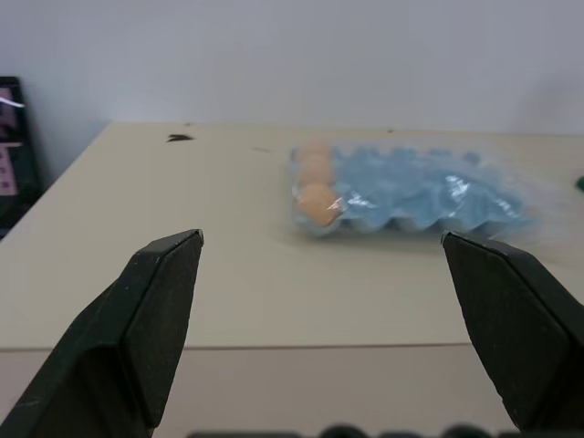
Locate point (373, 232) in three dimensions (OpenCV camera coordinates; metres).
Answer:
(0.081, 0.014, 0.361)

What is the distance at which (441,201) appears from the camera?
1.091 feet

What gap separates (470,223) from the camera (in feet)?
1.08

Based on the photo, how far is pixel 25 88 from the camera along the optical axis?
52.7cm

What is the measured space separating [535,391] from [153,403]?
7.1cm

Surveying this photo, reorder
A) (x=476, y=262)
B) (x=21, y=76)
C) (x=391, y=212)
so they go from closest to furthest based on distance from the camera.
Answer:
1. (x=476, y=262)
2. (x=391, y=212)
3. (x=21, y=76)

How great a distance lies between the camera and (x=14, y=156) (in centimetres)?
54.0

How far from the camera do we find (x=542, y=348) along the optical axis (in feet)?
0.21

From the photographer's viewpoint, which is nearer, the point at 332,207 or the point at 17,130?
the point at 332,207

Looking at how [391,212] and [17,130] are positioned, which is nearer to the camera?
[391,212]

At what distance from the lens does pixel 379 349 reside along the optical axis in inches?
9.75

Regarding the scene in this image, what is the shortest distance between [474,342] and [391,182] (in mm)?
276

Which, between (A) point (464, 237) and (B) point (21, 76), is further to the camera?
(B) point (21, 76)

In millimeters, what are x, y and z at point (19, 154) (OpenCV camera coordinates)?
(-413, -96, 541)

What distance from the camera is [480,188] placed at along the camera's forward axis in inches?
13.81

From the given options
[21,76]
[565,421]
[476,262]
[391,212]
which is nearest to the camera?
[565,421]

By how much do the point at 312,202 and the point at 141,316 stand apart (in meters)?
0.27

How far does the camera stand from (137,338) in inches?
2.44

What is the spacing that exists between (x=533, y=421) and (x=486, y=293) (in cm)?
2.5

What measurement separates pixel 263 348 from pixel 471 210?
0.22 m

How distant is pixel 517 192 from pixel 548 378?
0.36 m

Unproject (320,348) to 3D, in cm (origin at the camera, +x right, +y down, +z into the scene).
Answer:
(1.9, 9.0, 24.9)

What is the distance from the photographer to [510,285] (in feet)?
0.24
